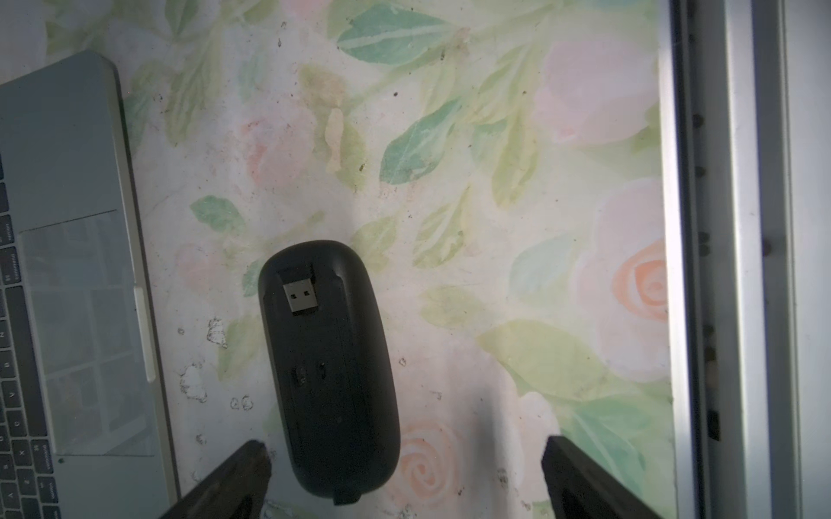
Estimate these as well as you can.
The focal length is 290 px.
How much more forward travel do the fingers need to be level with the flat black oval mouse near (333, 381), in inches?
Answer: about 1.2 inches
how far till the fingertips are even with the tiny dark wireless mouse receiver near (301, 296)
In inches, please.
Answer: about 1.8 inches
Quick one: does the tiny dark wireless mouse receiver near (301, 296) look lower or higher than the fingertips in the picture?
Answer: higher
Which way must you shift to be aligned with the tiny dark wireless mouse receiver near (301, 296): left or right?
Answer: left
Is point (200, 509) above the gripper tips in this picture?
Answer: no
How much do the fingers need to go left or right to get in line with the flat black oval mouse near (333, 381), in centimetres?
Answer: left 3.1 centimetres
